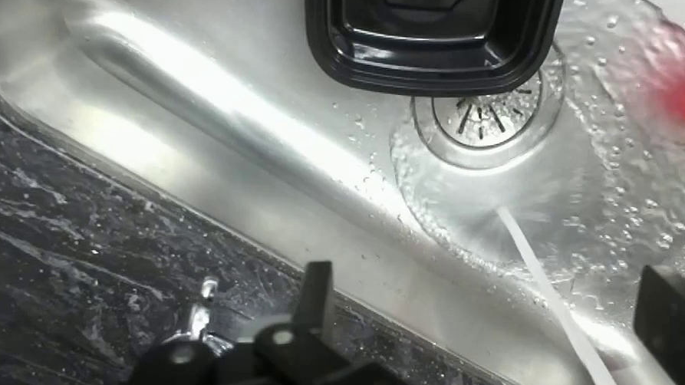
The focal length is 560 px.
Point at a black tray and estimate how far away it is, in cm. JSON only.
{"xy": [435, 5], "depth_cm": 36.7}
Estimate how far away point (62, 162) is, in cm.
24.7
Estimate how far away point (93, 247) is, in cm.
26.8
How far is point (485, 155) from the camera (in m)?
0.433
